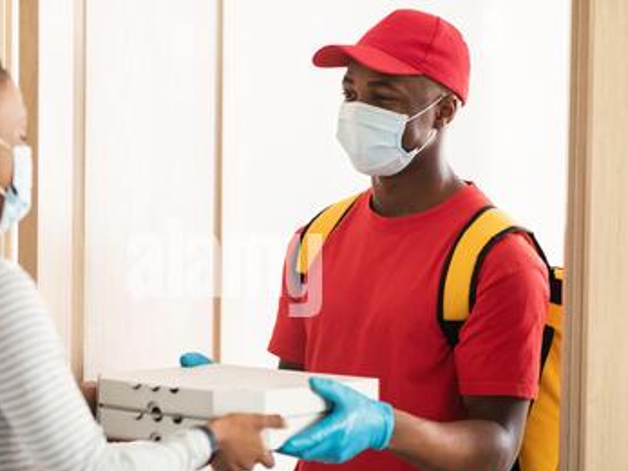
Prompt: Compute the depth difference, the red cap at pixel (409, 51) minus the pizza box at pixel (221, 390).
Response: Approximately 0.51 meters.

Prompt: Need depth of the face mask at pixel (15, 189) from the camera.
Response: Looks like 2.01 meters.

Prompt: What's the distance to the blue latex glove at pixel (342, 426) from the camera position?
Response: Its depth is about 2.16 meters.

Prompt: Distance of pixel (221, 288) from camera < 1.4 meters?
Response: no

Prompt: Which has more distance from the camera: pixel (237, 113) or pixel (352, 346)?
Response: Looks like pixel (237, 113).

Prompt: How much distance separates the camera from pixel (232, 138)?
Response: Close to 3.13 meters.

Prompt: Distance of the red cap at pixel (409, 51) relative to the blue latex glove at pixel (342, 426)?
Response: ~0.79 meters

